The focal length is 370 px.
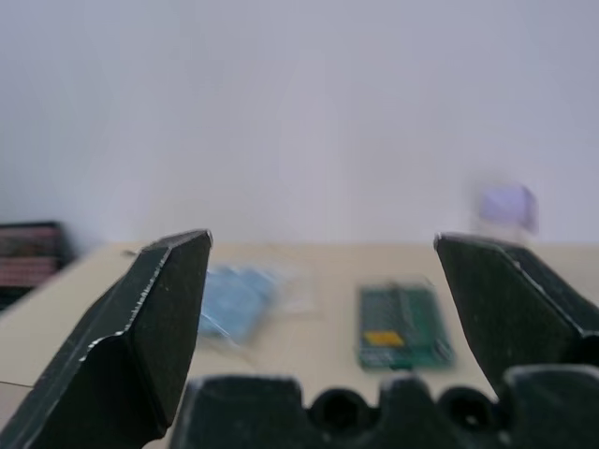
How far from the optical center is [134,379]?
6.1cm

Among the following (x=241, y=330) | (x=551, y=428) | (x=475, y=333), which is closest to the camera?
(x=551, y=428)

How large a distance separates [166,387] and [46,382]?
2.0cm

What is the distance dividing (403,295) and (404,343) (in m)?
0.100

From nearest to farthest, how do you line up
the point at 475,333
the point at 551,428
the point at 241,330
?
the point at 551,428 → the point at 475,333 → the point at 241,330

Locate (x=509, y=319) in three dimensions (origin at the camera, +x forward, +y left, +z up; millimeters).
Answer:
(71, -41, -19)

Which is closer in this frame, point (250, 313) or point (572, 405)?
point (572, 405)

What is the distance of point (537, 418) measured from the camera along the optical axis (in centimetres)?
4.8

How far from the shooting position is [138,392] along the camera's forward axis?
0.205 feet

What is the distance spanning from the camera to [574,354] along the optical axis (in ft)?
0.192

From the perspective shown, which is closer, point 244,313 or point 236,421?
point 236,421

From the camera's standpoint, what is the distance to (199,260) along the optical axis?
0.091 meters

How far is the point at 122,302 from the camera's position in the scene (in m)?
0.061

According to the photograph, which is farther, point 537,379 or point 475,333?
point 475,333

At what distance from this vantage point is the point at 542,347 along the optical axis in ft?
0.206

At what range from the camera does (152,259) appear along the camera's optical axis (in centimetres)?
7.1

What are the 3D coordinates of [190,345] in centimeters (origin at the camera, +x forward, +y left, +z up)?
(8.2, 2.3, -2.7)

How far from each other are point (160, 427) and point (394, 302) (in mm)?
451

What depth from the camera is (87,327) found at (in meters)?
0.058

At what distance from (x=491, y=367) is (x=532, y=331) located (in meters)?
0.017

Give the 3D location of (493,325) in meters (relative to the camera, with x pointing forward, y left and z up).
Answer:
(0.076, -0.041, -0.022)

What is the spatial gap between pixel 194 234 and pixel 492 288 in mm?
69

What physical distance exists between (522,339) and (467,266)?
0.022 meters
